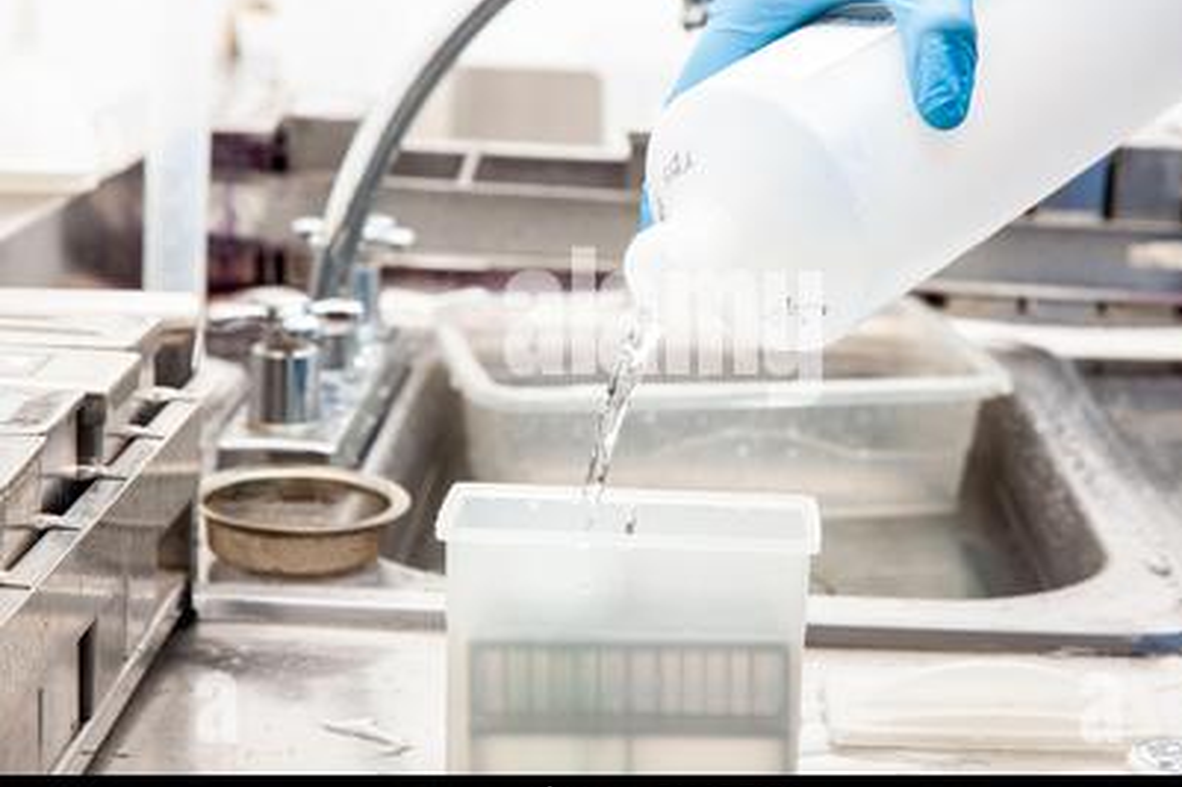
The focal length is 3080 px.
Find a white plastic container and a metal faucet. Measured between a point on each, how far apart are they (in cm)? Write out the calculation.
White plastic container: pixel (723, 417), depth ~ 178.4 cm
Metal faucet: pixel (443, 60), depth ~ 168.5 cm
Difference in the image plane ~ 25.1 cm
Depth difference = 178.4 - 168.5 = 9.9 cm
Total distance = sqrt(difference in the image plane**2 + depth difference**2) = sqrt(25.1**2 + 9.9**2) = 27.0 cm
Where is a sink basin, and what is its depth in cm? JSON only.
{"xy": [885, 567], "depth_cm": 173.8}
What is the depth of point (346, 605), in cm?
145.2
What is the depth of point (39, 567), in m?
1.22
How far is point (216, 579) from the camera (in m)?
1.48
